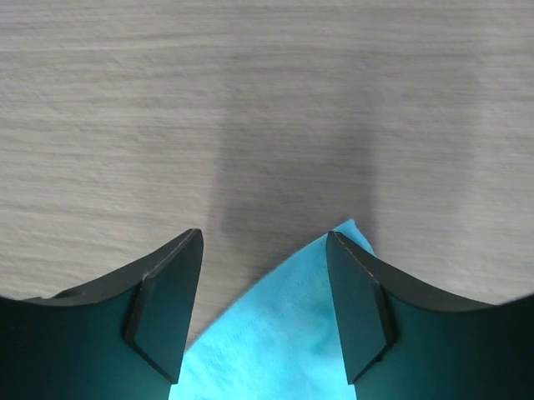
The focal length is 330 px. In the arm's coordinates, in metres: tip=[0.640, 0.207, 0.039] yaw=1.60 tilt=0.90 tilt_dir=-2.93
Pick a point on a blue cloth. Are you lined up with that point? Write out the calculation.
Blue cloth: pixel (273, 347)
Going straight down, the gripper lands at: (266, 236)
Offset right in the picture ≈ 0.002 m
Offset up in the picture ≈ -0.054 m
Picture right, in the arm's axes = (cos(yaw), sin(yaw)) = (cos(1.60), sin(1.60)) = (-0.029, 1.000)
Picture up, in the arm's axes = (-sin(yaw), cos(yaw)) = (-1.000, -0.029)
Move = offset right * picture right + offset up * picture up = 0.002 * (-0.029, 1.000) + (-0.054) * (-1.000, -0.029) = (0.054, 0.004) m
Goal = tip + move = (0.640, 0.207) + (0.054, 0.004) = (0.694, 0.211) m
Distance to move = sqrt(0.054^2 + 0.004^2) = 0.054 m
Lined up (within 0.02 m)? 0.054 >= 0.02, so no
